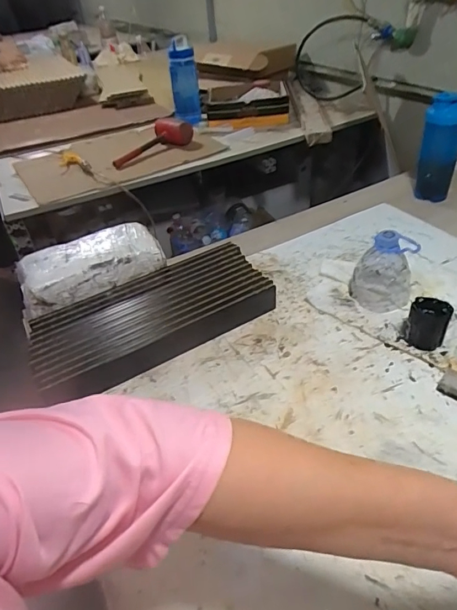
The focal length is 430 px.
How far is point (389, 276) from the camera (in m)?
0.68
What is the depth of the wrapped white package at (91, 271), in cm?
77.2
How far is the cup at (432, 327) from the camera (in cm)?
65.7
